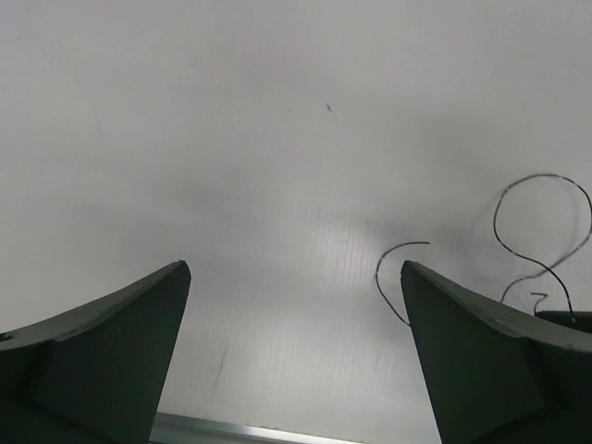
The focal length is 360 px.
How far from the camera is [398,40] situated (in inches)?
11.78

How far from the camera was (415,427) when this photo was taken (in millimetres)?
308

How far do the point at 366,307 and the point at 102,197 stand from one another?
0.234 metres

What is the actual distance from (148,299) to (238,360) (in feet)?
0.673

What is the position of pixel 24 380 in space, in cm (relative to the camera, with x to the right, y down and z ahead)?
(-4.5, 2.6, 6.2)

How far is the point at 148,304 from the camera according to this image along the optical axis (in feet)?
0.363

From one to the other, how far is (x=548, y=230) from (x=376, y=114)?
0.186 meters

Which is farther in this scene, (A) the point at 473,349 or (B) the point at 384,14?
(B) the point at 384,14

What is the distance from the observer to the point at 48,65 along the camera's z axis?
28.5 centimetres

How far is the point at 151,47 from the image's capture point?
0.289 meters

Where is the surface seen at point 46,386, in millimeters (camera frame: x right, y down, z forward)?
(-45, 29, 67)

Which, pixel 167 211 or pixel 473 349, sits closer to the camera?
pixel 473 349

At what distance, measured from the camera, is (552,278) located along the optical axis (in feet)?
1.021

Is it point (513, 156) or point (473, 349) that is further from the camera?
point (513, 156)

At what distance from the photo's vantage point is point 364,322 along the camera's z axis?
0.302 meters

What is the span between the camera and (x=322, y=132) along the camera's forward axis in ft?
0.975

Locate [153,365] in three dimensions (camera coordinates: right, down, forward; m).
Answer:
(-0.043, 0.043, 0.114)

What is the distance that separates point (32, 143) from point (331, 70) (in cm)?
24.7

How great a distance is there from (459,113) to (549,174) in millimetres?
99

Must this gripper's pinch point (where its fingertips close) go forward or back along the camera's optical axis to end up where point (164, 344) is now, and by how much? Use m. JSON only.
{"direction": "back", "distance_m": 0.027}

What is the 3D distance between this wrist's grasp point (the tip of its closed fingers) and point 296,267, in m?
0.149

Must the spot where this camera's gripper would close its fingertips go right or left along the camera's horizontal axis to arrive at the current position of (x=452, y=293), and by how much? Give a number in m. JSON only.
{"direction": "right", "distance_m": 0.049}

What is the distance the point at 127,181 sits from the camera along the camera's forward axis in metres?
0.289

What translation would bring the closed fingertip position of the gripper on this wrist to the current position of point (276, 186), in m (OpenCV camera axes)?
(-0.008, -0.053, 0.146)

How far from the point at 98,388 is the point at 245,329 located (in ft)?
0.714
